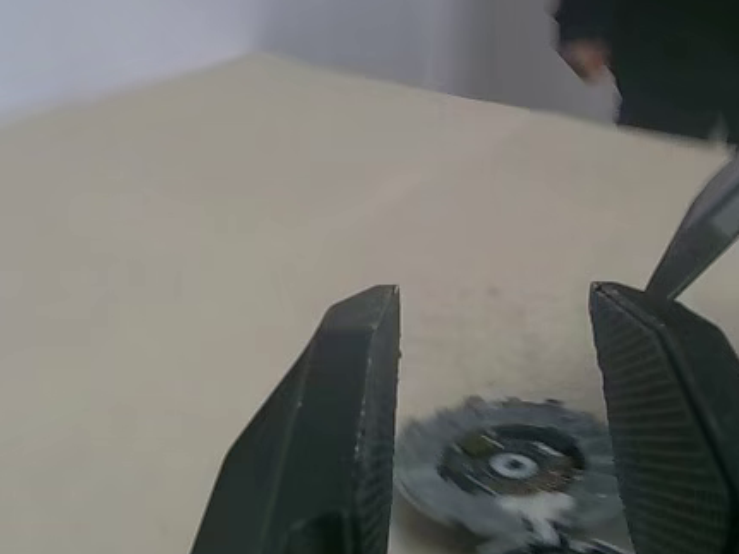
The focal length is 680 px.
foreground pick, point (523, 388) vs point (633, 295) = Point (633, 295)
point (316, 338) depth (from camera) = 0.08 m
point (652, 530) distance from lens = 0.08 m
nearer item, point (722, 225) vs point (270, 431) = Point (270, 431)
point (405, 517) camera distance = 0.24 m
